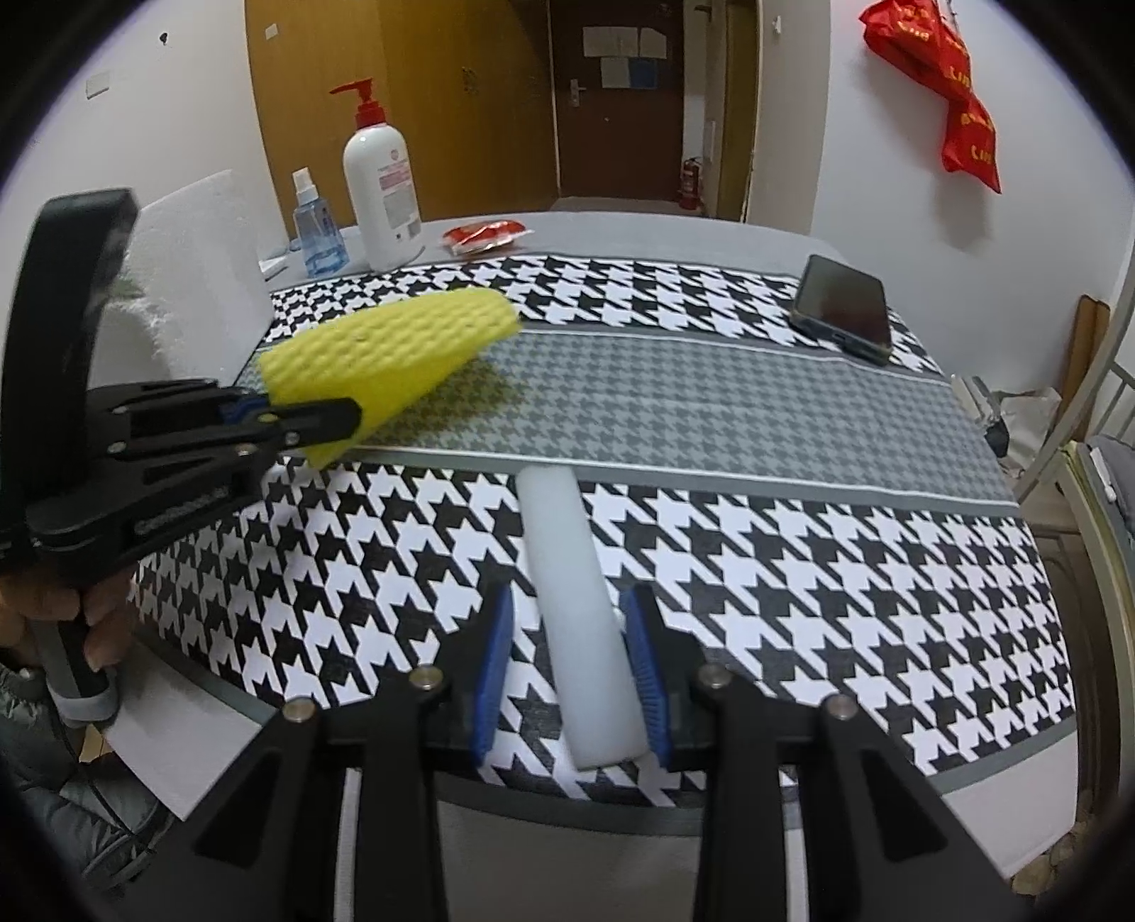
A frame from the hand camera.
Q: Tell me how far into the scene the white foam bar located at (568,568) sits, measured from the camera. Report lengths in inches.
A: 5.2 in
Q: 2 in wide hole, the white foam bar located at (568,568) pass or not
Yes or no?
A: yes
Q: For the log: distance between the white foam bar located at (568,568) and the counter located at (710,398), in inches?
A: 4.8 in
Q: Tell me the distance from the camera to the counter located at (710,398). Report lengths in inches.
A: 8.1 in
